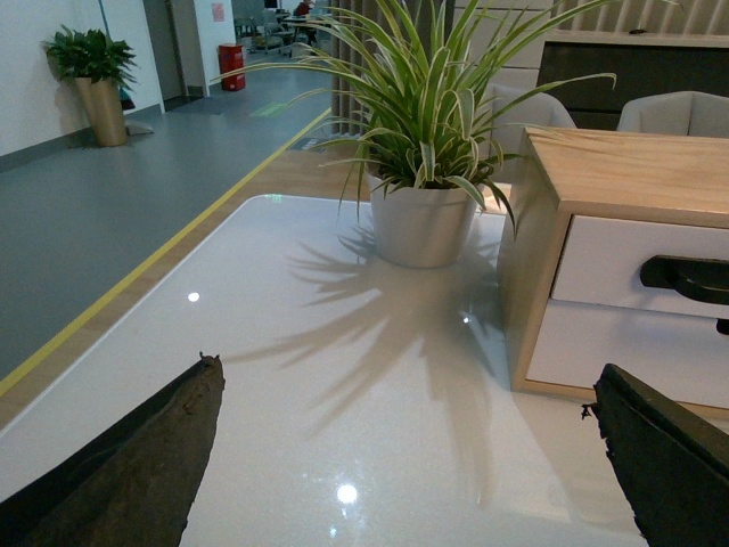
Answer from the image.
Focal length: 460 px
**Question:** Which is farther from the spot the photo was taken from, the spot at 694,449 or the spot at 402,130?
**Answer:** The spot at 402,130.

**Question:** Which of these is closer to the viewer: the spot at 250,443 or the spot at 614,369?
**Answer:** The spot at 614,369.

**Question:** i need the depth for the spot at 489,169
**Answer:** 59.4 centimetres.

